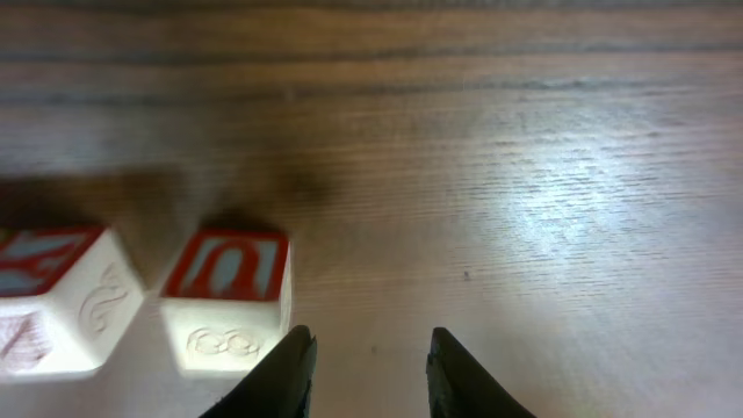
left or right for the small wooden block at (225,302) Pretty sure it's left.
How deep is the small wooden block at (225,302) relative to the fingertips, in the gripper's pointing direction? 6 mm from the fingertips.
